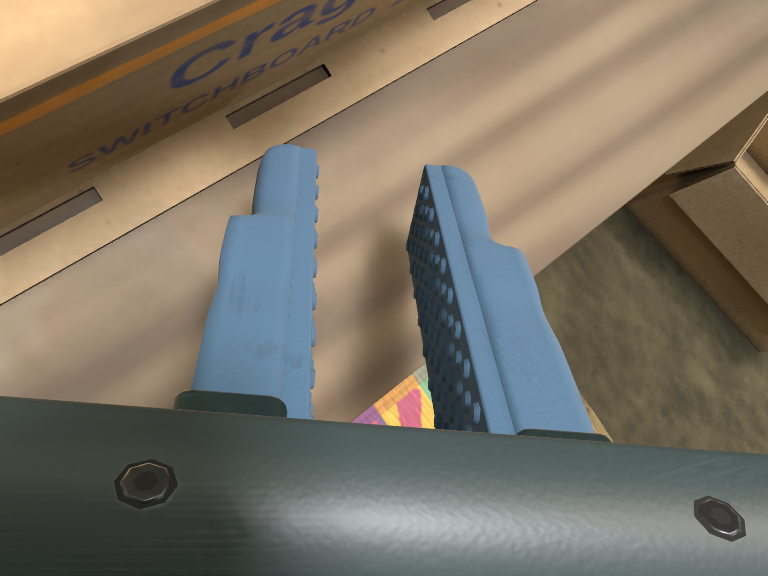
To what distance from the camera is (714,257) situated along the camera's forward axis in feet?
3.84

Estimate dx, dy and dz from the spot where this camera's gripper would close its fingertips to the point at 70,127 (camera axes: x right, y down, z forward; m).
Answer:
(-0.049, -0.009, -0.028)

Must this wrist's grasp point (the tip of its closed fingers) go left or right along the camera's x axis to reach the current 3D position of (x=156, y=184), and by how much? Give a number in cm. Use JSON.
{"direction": "left", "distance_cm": 4.8}

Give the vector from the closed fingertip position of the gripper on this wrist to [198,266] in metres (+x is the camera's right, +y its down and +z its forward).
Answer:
(-0.039, 0.014, 0.019)

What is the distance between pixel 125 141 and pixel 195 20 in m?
0.05

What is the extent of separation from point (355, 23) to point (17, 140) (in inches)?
3.41

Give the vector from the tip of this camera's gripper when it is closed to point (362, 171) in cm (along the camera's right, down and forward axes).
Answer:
(-0.1, -1.1, 3.6)

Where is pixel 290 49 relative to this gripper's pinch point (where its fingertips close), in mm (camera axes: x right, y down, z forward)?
(-16, -34, 8)

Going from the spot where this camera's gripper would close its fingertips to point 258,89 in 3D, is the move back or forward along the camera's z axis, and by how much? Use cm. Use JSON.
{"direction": "forward", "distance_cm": 2.4}

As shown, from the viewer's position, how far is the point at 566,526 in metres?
0.06

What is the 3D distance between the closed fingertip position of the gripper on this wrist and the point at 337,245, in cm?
3.3

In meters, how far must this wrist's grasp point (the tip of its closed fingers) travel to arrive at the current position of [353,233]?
0.03

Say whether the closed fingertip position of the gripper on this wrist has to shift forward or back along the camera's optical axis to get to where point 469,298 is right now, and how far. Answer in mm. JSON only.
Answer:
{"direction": "back", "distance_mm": 41}

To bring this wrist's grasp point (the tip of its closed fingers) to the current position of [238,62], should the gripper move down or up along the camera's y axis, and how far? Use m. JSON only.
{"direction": "up", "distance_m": 0.027}

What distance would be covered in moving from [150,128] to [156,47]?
1.63 inches

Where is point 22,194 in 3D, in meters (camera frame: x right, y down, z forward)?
(-0.071, -0.018, 0.142)

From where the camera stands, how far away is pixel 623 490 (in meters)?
0.07

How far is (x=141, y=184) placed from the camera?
0.548ft

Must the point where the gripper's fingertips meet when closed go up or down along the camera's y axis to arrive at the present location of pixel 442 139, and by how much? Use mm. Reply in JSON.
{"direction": "up", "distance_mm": 22}

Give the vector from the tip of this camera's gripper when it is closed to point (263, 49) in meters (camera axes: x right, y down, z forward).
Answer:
(-0.020, -0.030, -0.004)
